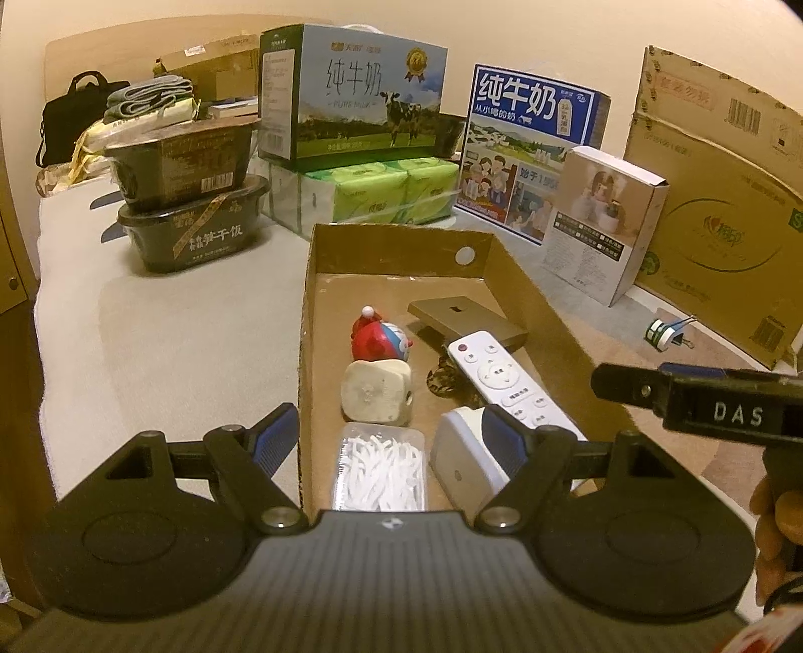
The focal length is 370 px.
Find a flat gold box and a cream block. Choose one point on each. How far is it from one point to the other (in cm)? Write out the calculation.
Flat gold box: at (467, 317), depth: about 34.9 cm
Cream block: at (374, 392), depth: about 24.8 cm
Gap in the image plane: about 9.7 cm
Depth gap = 34.9 - 24.8 = 10.1 cm
Straight-line distance = sqrt(gap in the image plane^2 + depth gap^2) = sqrt(9.7^2 + 10.1^2) = 14.0 cm
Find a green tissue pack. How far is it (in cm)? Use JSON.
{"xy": [382, 191], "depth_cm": 47.2}
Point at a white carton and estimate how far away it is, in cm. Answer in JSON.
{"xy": [603, 226], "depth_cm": 41.8}
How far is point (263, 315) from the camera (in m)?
0.356
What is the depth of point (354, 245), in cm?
40.7
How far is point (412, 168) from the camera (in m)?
0.521
